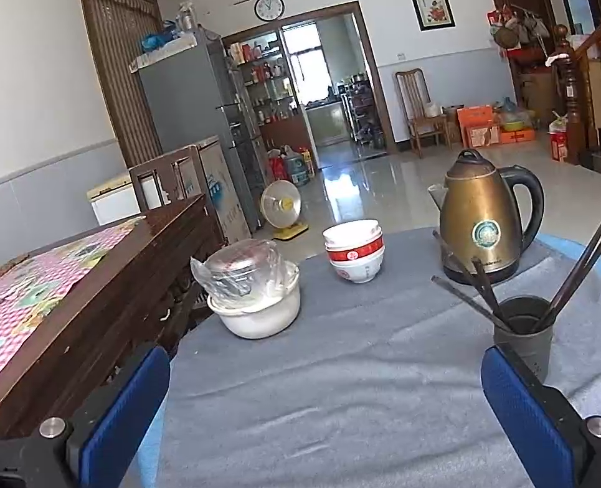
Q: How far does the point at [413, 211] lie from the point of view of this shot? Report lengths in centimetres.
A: 275.5 centimetres or so.
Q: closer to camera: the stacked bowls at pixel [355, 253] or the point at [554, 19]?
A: I'd say the stacked bowls at pixel [355, 253].
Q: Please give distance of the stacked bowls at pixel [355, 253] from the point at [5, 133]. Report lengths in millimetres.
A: My estimate is 1747 millimetres.
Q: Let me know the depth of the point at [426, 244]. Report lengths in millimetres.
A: About 857 millimetres from the camera.
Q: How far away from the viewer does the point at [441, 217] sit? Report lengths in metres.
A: 0.660 metres or so.
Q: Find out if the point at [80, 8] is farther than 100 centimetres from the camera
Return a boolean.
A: true
